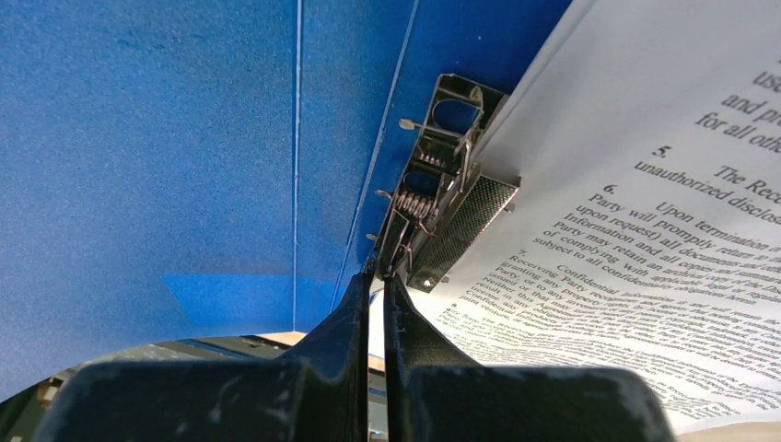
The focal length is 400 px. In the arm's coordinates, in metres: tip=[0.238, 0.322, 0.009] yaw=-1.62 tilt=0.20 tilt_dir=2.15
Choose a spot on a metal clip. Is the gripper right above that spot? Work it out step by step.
Metal clip: at (443, 197)
Where the gripper would land: (380, 278)
Gap right in the picture ~ 0.017 m
Gap up in the picture ~ 0.058 m
Picture right, in the arm's axes = (cos(yaw), sin(yaw)) = (cos(-1.62), sin(-1.62)) = (-0.049, -0.999)
Picture up, in the arm's axes = (-sin(yaw), cos(yaw)) = (0.999, -0.049)
Move = gap right * picture right + gap up * picture up = 0.017 * (-0.049, -0.999) + 0.058 * (0.999, -0.049) = (0.057, -0.020) m
Target = tip + move = (0.238, 0.322) + (0.057, -0.020) = (0.295, 0.302) m
Distance to move = sqrt(0.057**2 + (-0.020)**2) = 0.060 m
Lined up (within 0.02 m)? 0.060 >= 0.02, so no
